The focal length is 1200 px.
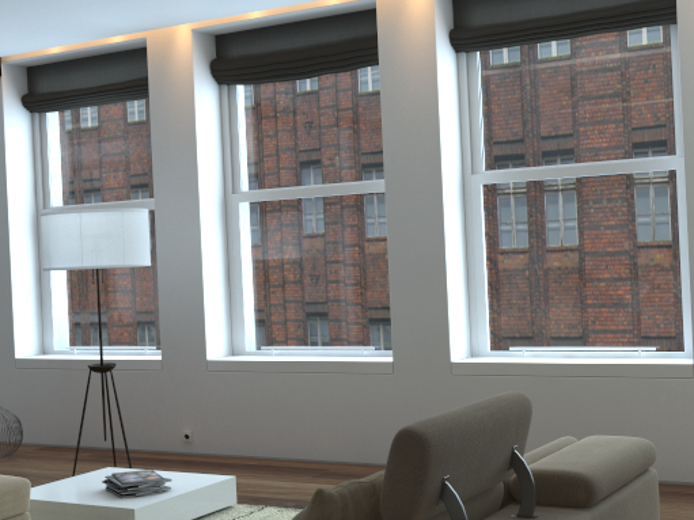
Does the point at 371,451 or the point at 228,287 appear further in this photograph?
the point at 228,287

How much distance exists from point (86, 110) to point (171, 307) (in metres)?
1.89

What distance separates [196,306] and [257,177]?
3.36 ft

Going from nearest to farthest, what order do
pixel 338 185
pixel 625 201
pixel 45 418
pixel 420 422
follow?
pixel 420 422 < pixel 625 201 < pixel 338 185 < pixel 45 418

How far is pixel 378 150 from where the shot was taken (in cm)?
815

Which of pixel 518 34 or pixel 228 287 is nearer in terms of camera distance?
pixel 518 34

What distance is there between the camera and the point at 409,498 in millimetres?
3018

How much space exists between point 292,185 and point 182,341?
136 centimetres

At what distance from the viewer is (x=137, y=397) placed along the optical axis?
28.6 feet

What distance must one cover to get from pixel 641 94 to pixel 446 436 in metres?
4.71

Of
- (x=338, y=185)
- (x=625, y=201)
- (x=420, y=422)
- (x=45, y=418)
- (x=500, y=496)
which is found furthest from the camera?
(x=45, y=418)

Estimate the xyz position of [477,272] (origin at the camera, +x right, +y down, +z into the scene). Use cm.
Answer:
(83, 8, 780)

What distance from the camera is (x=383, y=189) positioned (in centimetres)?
809

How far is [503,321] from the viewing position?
7733 mm

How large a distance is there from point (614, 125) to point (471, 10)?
1.17m

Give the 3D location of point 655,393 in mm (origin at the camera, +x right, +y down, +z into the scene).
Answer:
(1731, 752, 6968)

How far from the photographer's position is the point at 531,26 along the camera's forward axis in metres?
7.46

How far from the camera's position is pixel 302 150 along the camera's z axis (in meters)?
8.43

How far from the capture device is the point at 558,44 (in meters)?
7.56

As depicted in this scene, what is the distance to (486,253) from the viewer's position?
7.77m

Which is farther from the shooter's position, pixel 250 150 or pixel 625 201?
pixel 250 150

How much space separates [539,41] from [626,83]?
0.58 metres

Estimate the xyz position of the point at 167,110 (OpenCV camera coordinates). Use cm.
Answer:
(-128, -106, 851)
